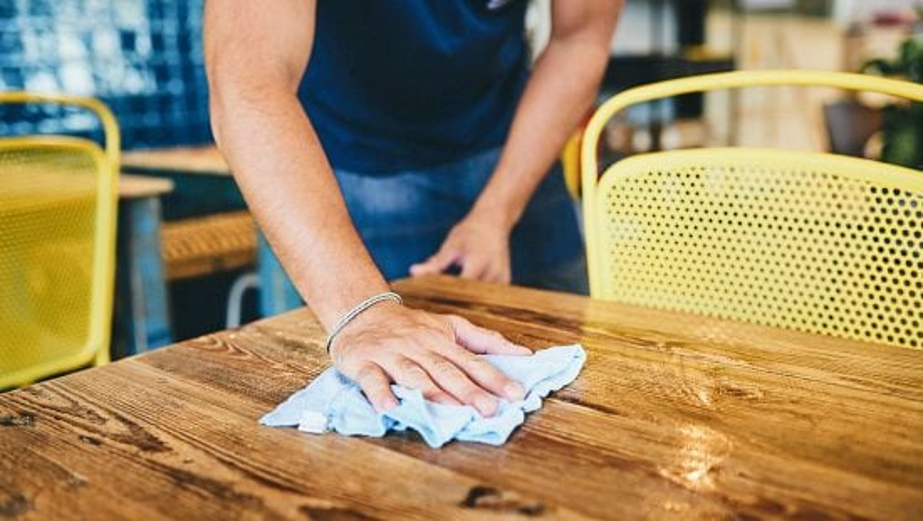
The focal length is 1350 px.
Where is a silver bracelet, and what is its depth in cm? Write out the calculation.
Location: (359, 311)
Edges: (324, 345), (391, 291)
Apparent size = sqrt((391 - 324)^2 + (345 - 291)^2) = 86 px
True size: about 7.6 cm
Depth = focal length * true size / apparent size = 1350 * 7.6 / 86 = 119.3 cm
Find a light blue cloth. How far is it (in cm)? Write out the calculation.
Location: (428, 415)
Edges: (260, 422), (579, 372)
Apparent size = sqrt((579 - 260)^2 + (422 - 372)^2) = 323 px
True size: about 25.2 cm
Depth = focal length * true size / apparent size = 1350 * 25.2 / 323 = 105.3 cm
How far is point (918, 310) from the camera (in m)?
1.324
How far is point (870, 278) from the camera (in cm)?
135.2
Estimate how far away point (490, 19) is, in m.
1.764
